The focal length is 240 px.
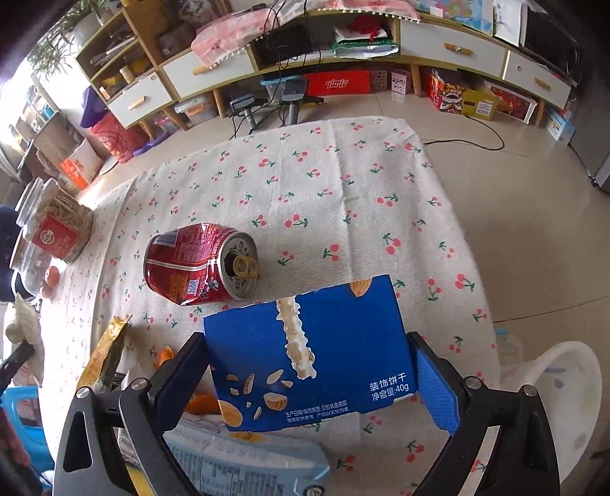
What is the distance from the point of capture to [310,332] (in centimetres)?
9.6

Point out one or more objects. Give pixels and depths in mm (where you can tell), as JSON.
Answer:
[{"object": "pale blue carton", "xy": [244, 466]}, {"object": "blue biscuit box", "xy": [309, 355], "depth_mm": 93}, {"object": "white bin", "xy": [553, 401]}, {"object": "dented red can", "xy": [198, 265], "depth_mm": 158}]

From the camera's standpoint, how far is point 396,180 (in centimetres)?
19.1

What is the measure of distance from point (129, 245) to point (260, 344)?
24.4 cm

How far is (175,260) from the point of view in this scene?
0.160m

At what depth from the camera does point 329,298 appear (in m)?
0.099

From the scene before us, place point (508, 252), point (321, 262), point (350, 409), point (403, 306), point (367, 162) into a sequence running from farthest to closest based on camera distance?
point (508, 252) > point (367, 162) > point (321, 262) > point (403, 306) > point (350, 409)

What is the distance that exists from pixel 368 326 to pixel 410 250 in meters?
0.095

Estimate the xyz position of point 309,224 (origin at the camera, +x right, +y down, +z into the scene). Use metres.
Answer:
(0.002, -0.035, 0.185)

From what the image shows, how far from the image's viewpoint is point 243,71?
0.650 m

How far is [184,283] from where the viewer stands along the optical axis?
0.517 feet

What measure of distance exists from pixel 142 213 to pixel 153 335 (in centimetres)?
16.5

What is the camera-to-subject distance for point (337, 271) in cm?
16.7

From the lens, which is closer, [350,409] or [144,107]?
[350,409]

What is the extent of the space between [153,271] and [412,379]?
180 millimetres

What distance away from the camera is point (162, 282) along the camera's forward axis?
6.04 inches

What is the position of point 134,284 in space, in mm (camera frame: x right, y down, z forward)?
(-186, 17, 204)

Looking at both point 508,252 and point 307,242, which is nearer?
point 307,242
